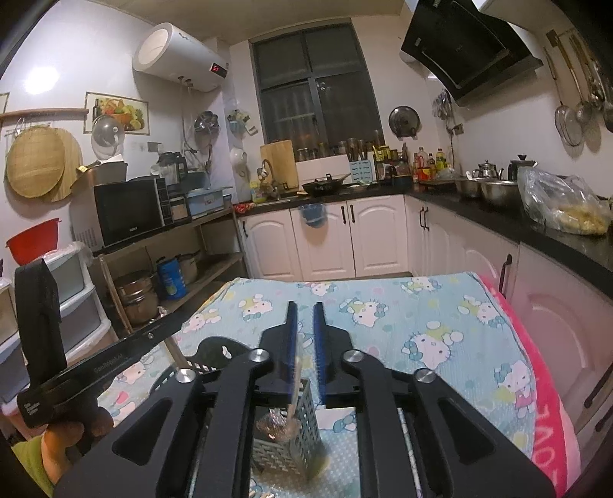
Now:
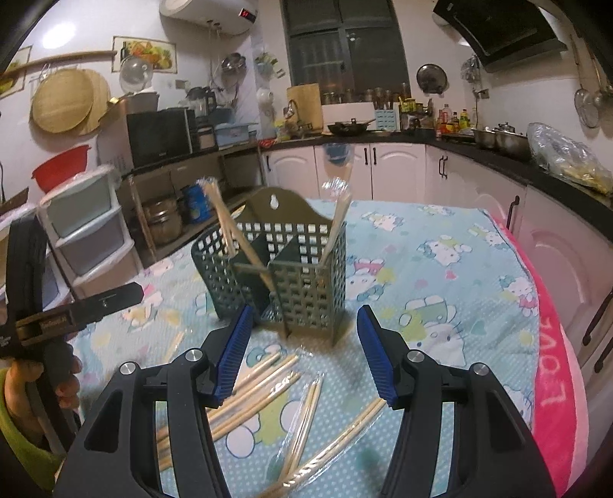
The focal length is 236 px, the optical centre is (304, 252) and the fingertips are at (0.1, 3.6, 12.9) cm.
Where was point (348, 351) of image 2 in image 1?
[323, 489]
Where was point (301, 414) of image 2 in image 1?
out of view
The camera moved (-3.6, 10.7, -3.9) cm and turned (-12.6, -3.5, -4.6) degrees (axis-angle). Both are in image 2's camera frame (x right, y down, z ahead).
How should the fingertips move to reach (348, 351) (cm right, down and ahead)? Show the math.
In image 1: (323, 489)
Lens distortion: too large to triangulate
Depth ≈ 24.3 cm
Right of the camera ≈ 4.8 cm
Down from the camera ≈ 11.0 cm
Offset = (right, down, depth) − fingertips = (4.8, 11.0, 24.3) − (0.1, 3.6, 12.9) = (4.7, 7.4, 11.4) cm
Between the fingers? no
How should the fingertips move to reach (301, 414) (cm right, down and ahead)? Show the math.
In image 1: out of view, so can't triangulate
Depth ≈ 18.2 cm
Right of the camera ≈ -0.3 cm
Down from the camera ≈ 15.1 cm
Offset = (right, down, depth) − fingertips = (-0.3, 15.1, 18.2) − (0.1, 3.6, 12.9) = (-0.4, 11.5, 5.3) cm
Between the fingers? no
